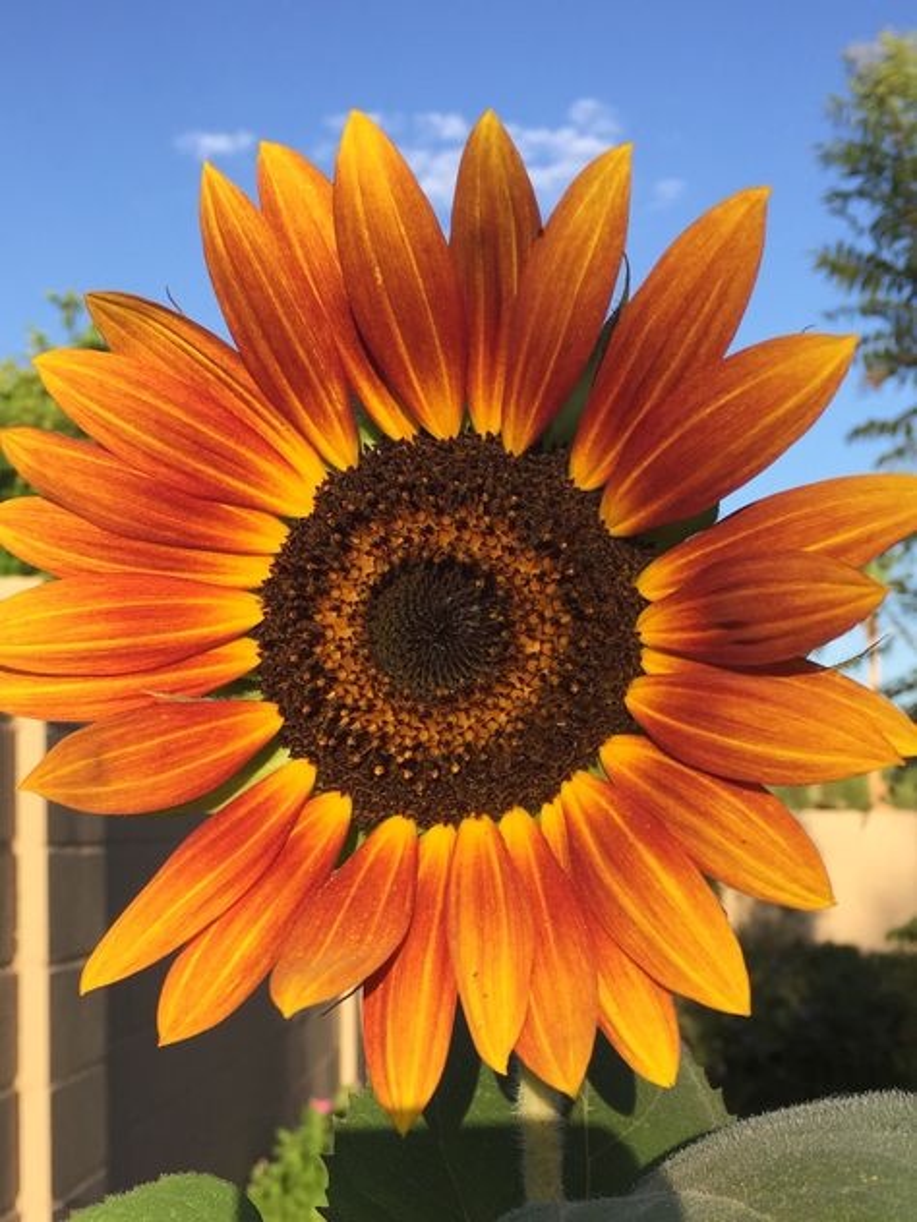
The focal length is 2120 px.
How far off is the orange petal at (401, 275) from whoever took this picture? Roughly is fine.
43 centimeters.
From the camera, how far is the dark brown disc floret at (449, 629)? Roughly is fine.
47 centimeters.
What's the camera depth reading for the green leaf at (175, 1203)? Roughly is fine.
47 centimeters.
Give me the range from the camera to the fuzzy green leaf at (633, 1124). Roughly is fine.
47 centimeters.
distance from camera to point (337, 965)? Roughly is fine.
41 centimeters.
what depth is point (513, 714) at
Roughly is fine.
46 centimeters.
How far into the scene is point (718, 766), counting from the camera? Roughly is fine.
41 centimeters.
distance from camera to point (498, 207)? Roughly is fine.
41 centimeters.
